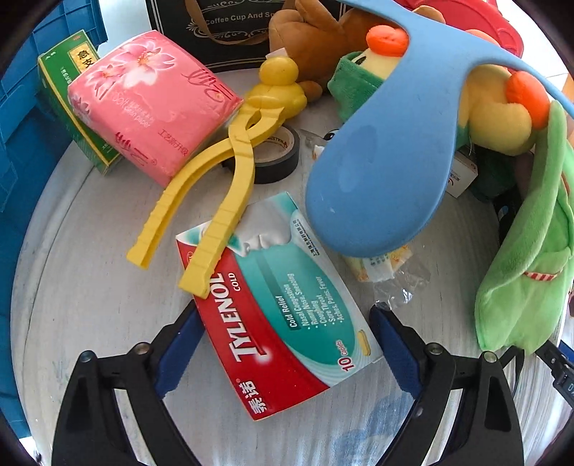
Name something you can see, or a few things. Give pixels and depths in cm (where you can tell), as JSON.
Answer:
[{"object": "table", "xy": [90, 287]}, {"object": "carton", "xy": [68, 108]}, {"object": "Tylenol box", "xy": [283, 308], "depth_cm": 10.3}]

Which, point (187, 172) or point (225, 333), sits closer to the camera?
point (225, 333)

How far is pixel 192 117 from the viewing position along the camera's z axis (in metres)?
0.127

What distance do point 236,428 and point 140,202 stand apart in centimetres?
19.0

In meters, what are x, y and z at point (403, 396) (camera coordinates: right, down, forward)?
(0.076, 0.100, 0.101)

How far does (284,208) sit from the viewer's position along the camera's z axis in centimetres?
12.9

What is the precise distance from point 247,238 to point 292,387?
0.080 metres

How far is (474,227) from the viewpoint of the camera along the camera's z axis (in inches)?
5.88

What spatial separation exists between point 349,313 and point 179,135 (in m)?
0.150

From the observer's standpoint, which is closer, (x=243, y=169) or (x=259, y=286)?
(x=259, y=286)

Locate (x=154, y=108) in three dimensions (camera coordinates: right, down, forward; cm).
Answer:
(-8.9, -9.0, 11.0)

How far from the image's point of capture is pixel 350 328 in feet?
0.325

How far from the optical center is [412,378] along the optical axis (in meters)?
0.064

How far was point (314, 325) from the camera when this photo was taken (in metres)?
0.100

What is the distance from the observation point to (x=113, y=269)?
0.136 metres

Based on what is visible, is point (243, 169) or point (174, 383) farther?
point (243, 169)

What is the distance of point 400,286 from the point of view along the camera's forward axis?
5.19 inches

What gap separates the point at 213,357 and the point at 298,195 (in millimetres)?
123
